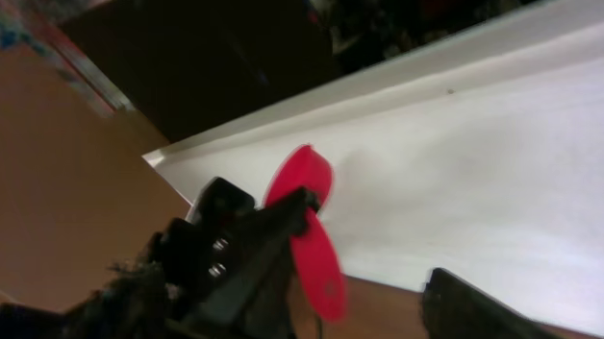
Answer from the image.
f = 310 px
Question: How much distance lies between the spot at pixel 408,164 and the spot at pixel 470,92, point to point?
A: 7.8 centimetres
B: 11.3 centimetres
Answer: B

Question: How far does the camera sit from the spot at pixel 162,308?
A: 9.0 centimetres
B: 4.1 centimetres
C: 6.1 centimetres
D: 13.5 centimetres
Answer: A

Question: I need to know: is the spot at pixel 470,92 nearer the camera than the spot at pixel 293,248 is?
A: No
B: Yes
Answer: A

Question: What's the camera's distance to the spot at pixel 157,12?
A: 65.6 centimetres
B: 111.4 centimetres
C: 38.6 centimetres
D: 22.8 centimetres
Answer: A

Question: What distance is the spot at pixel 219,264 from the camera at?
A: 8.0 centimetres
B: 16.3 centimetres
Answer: B

